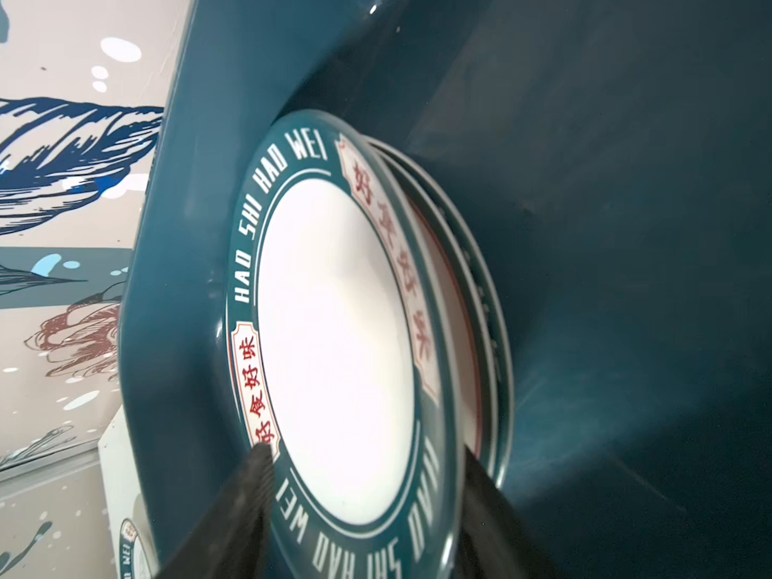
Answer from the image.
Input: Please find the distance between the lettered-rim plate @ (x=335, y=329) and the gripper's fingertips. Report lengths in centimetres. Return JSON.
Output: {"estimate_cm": 6.3}
